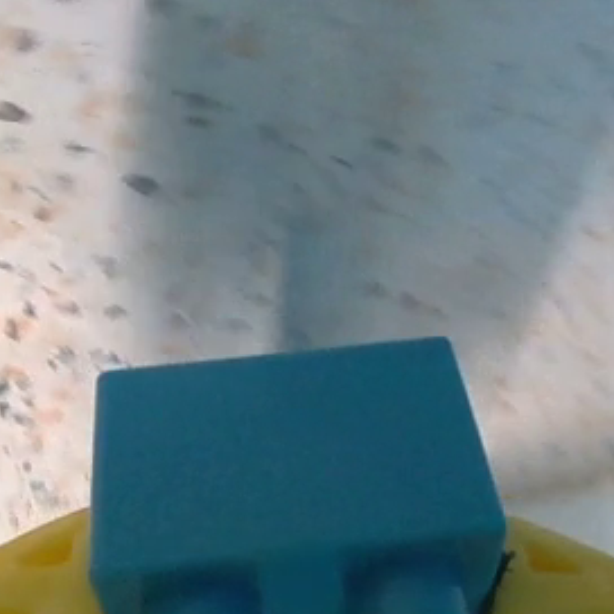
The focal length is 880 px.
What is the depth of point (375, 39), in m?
0.108
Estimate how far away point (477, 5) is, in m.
0.110
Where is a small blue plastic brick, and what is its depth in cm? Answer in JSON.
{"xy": [296, 533], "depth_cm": 6.4}
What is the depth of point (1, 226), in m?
0.107
